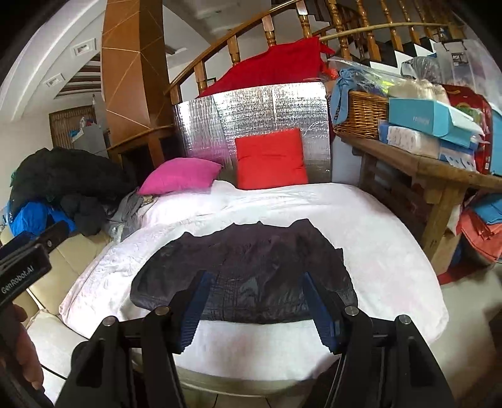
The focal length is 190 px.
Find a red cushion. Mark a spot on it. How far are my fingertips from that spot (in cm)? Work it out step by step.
Where the fingertips would meet: pixel (255, 273), depth ≈ 12.9 cm
Red cushion: pixel (270, 159), depth ≈ 105.0 cm
Ahead = object depth - fingertip depth = 105.0 - 12.9 = 92.1 cm
Right of the fingertips ≈ 9.4 cm
Down from the fingertips ≈ -38.3 cm
Straight-line distance = sqrt(ahead^2 + right^2 + down^2) = sqrt(92.1^2 + 9.4^2 + (-38.3)^2) = 100.2 cm
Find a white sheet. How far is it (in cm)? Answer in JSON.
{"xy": [394, 281], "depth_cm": 36.1}
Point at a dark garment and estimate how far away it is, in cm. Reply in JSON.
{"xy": [259, 264], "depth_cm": 41.2}
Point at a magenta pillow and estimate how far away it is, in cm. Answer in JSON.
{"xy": [182, 173], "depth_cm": 84.7}
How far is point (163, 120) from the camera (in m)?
1.05
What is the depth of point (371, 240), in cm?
50.3
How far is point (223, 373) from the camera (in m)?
0.28
